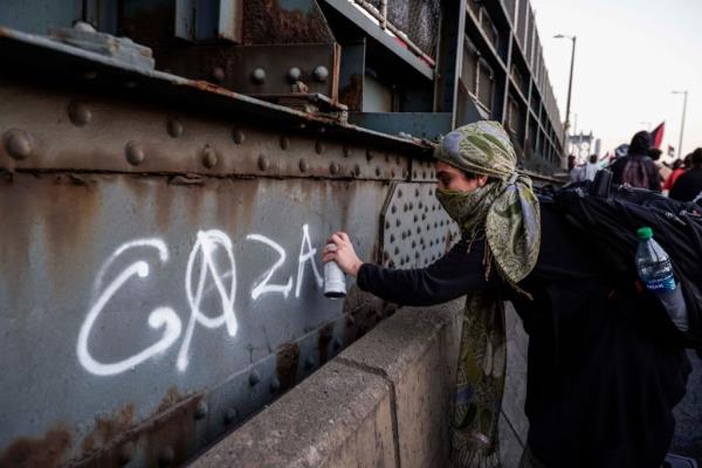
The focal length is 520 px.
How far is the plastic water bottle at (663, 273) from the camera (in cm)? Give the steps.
Endpoints: (643, 226), (682, 332)
Real size: about 36.0 cm
Size in the image = sqrt((682 - 643)^2 + (332 - 226)^2) = 113 px
Distance from the camera = focal length * real size / size in the image = 520 * 36.0 / 113 = 165.7 cm
